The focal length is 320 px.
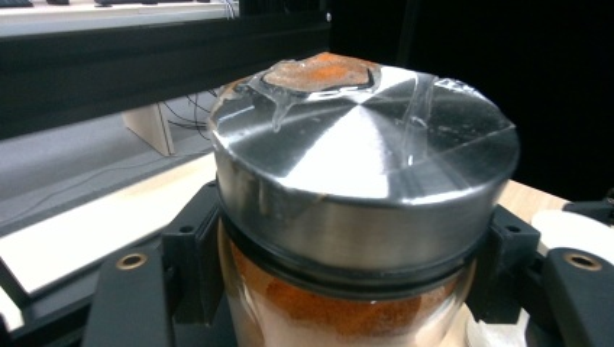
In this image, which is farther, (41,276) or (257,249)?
(41,276)

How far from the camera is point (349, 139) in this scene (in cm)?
6.1

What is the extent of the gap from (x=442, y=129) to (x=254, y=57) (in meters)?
0.295

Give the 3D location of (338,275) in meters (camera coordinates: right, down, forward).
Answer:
(0.006, 0.019, 0.058)

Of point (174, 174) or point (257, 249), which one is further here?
point (174, 174)

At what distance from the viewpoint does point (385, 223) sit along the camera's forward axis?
5.2cm

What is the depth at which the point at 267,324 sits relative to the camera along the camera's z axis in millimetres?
74

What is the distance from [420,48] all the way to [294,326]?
115.0 centimetres

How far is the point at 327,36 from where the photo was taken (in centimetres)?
38.9

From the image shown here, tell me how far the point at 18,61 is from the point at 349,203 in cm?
26.8

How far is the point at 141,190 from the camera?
481mm

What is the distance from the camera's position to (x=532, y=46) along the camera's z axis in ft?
2.781

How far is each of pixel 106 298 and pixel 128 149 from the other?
81.19 inches

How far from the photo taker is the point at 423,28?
102.0cm

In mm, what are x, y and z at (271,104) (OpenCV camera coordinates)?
(-8, -16, 71)

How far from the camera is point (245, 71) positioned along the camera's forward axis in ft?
1.076

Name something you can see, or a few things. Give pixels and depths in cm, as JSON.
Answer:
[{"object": "jar", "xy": [362, 152], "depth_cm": 5.8}]

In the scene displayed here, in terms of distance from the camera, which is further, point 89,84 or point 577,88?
point 577,88
